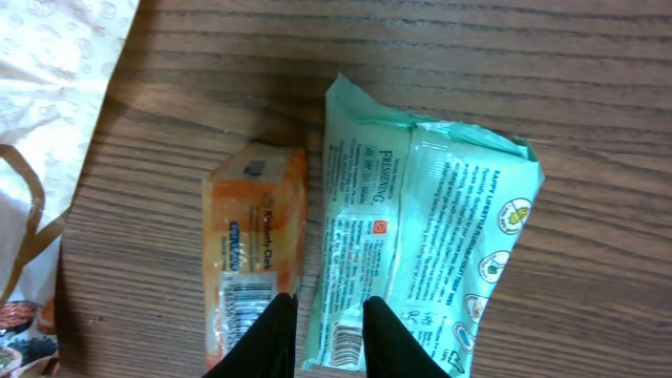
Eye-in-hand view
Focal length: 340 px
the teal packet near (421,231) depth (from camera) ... 12 centimetres
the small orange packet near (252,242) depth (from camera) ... 9 centimetres
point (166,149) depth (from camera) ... 14 centimetres
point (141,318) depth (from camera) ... 16 centimetres
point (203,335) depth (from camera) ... 17 centimetres
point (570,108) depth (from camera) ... 13 centimetres
